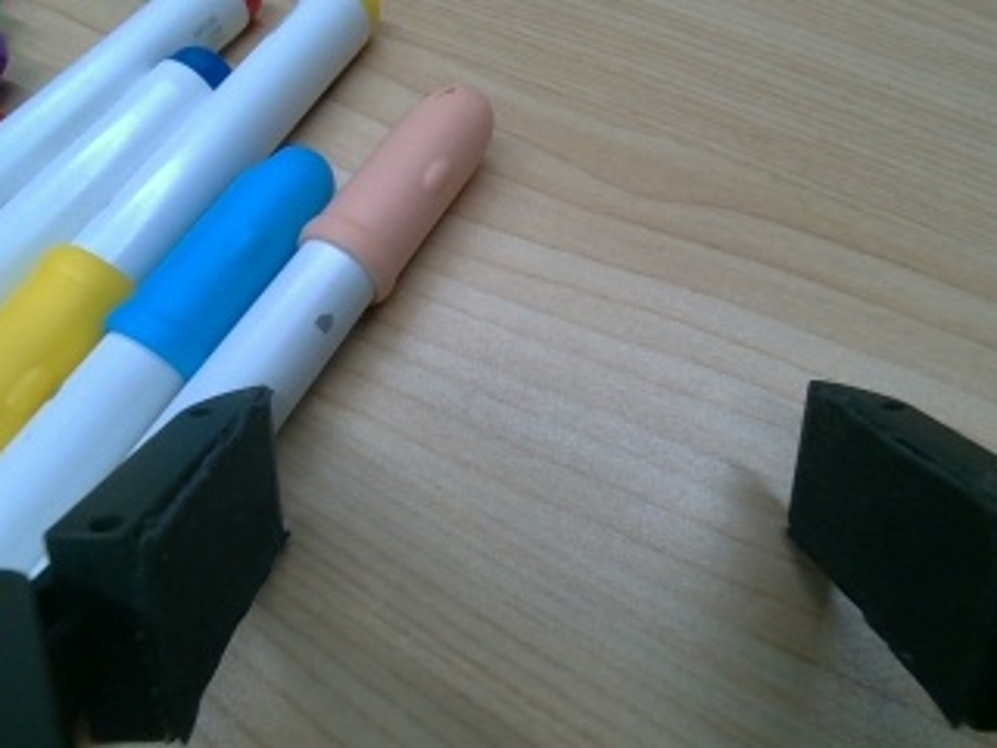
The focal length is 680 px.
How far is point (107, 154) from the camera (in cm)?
11.3
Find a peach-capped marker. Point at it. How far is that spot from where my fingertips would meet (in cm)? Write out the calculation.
Where the fingertips would meet: pixel (532, 414), depth ≈ 11.2 cm
Peach-capped marker: pixel (362, 238), depth ≈ 11.0 cm
Ahead = object depth − fingertip depth = 11.0 − 11.2 = -0.2 cm
Right of the fingertips ≈ -2.8 cm
Down from the fingertips ≈ -2.9 cm
Distance = √(ahead² + right² + down²) = √((-0.2)² + (-2.8)² + (-2.9)²) = 4.0 cm
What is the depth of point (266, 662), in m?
0.092
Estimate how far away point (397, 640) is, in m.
0.094
